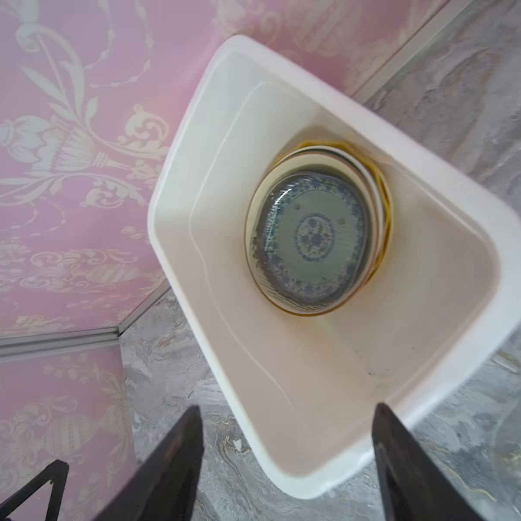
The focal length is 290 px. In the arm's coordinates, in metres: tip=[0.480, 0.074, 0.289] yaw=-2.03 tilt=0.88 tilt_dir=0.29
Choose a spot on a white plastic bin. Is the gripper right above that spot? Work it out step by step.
White plastic bin: at (304, 373)
Spot straight below the gripper: (451, 334)
Offset right in the image ≈ -0.120 m
Offset up in the image ≈ -0.037 m
Image right, in the arm's axes = (cos(yaw), sin(yaw)) = (cos(-2.03), sin(-2.03)) = (-0.443, -0.896)
Image up, in the arm's axes = (-sin(yaw), cos(yaw)) = (0.896, -0.443)
Move = offset right · image right + offset up · image up = -0.120 · (-0.443, -0.896) + (-0.037) · (0.896, -0.443) = (0.020, 0.124) m
Goal = tip + move = (0.480, 0.074) + (0.020, 0.124) = (0.500, 0.198) m
Length of the move = √(0.020² + 0.124²) = 0.126 m
Lined up (within 0.02 m)? 0.126 ≥ 0.02, so no
